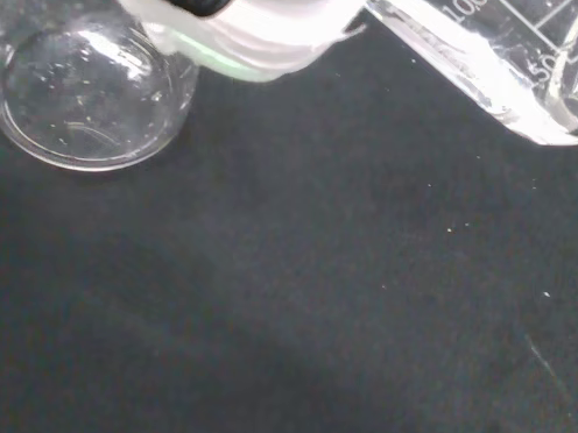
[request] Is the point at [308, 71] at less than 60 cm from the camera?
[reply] Yes.
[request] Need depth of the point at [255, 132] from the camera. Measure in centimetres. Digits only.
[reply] 25.1
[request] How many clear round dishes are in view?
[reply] There is one clear round dish in view.
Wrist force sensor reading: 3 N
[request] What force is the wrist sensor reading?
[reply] The wrist force sensor reads 3 N.
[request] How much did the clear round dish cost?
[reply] Can't tell from the photo.
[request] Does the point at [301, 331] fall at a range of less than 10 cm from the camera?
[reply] No.
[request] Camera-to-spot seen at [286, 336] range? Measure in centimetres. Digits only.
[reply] 22.3
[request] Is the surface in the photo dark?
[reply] Yes, the surface is dark.
